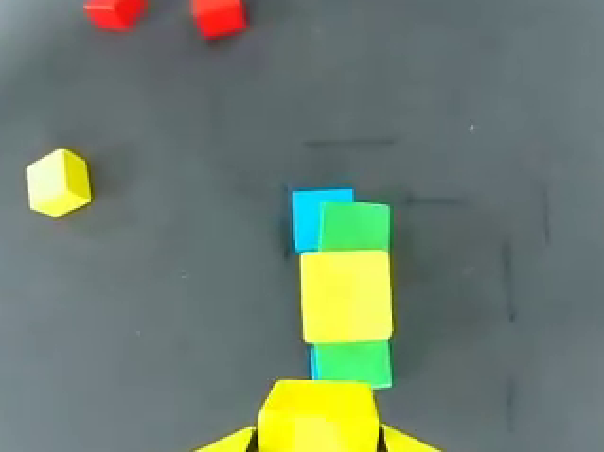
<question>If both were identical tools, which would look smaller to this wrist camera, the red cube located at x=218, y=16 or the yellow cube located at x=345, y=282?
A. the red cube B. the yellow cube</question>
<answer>A</answer>
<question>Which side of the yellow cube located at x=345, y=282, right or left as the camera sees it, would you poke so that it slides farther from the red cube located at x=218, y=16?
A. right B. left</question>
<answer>B</answer>
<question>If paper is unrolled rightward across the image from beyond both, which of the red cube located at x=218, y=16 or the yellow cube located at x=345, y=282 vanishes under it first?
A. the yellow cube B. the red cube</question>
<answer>B</answer>
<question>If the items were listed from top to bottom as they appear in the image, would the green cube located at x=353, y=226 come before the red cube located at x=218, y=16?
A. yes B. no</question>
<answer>B</answer>
